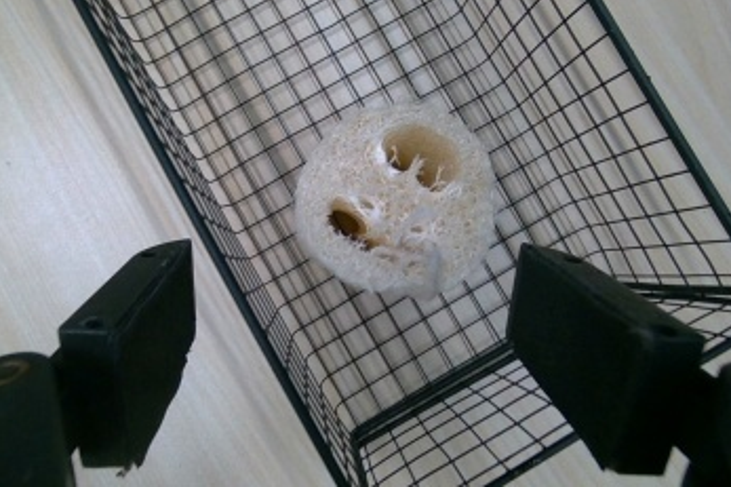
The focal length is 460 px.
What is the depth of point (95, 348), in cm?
6.4
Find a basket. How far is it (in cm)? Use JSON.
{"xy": [247, 60], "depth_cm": 21.8}
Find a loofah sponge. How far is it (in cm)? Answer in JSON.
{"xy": [394, 182], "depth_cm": 13.9}
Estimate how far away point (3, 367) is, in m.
0.06
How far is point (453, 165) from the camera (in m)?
0.14
